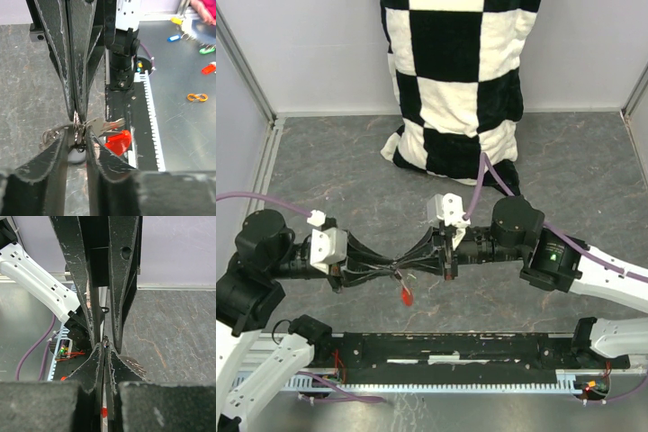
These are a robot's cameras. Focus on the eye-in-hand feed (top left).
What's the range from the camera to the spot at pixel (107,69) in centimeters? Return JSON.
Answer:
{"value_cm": 62.6}
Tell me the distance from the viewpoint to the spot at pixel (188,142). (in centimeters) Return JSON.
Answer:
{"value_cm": 49.8}
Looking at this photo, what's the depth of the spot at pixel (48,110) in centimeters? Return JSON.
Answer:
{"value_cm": 53.3}
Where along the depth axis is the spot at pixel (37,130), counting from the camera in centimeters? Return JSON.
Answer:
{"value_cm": 49.6}
